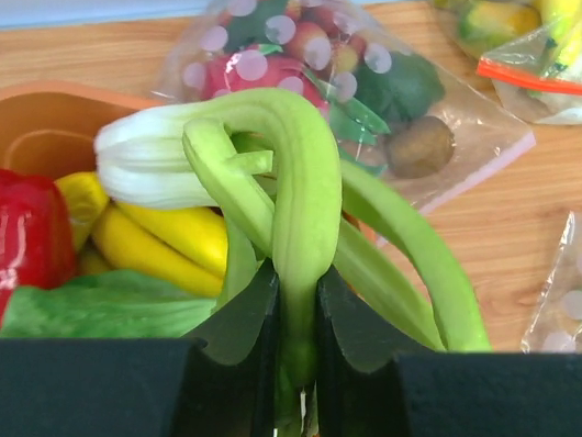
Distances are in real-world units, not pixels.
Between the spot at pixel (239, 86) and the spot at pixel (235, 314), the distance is 286mm.
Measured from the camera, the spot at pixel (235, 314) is 93mm away.
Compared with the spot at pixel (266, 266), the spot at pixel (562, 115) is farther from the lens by 272mm.
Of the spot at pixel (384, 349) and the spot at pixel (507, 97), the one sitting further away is the spot at pixel (507, 97).
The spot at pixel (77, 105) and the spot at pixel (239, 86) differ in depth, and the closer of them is the spot at pixel (77, 105).
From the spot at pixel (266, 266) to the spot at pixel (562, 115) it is 401mm.
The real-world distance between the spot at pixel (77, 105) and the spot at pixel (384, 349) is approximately 269mm.
